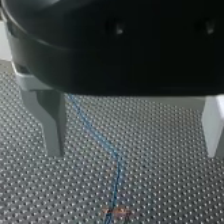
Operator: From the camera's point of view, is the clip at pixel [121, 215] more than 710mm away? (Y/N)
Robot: N.
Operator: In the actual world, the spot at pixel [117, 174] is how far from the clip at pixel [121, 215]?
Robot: 301mm.
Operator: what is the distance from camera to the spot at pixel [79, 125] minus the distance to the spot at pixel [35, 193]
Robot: 200mm.
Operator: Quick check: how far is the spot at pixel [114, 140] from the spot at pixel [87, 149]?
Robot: 75mm.
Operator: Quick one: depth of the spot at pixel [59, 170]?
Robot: 812mm.
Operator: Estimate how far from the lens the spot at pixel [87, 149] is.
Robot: 882mm.
